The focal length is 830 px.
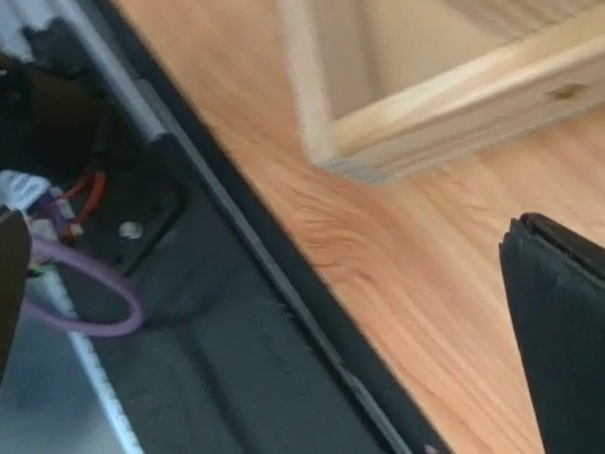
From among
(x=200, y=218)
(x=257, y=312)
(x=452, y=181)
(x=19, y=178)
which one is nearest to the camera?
(x=452, y=181)

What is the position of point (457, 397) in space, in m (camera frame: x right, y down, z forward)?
(0.064, 0.070, 0.358)

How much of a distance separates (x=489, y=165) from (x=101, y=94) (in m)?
0.258

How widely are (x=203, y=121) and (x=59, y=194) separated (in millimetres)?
111

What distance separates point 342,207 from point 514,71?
127 millimetres

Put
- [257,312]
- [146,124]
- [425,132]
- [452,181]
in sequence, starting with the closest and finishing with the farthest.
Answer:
[425,132]
[452,181]
[257,312]
[146,124]

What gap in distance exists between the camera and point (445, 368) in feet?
1.191

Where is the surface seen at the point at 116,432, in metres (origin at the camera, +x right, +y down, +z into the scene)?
(-0.103, 0.113, 0.470)

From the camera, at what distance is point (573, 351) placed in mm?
121

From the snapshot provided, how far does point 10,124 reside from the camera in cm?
43.4

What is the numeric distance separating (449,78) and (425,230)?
0.270 feet

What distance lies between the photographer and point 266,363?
417 millimetres

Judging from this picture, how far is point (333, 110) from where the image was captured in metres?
0.356

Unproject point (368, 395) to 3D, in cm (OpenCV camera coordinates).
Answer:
(2.9, 7.4, 38.4)

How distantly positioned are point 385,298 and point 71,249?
21.4 cm

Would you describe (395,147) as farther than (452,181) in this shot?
No

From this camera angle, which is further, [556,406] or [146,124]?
[146,124]

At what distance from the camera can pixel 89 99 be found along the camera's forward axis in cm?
49.5

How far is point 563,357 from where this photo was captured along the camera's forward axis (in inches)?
4.90

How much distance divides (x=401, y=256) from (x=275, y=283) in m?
0.074

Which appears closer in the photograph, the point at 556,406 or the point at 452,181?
the point at 556,406

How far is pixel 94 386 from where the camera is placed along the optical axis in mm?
485

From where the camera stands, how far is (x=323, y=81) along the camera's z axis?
14.14 inches
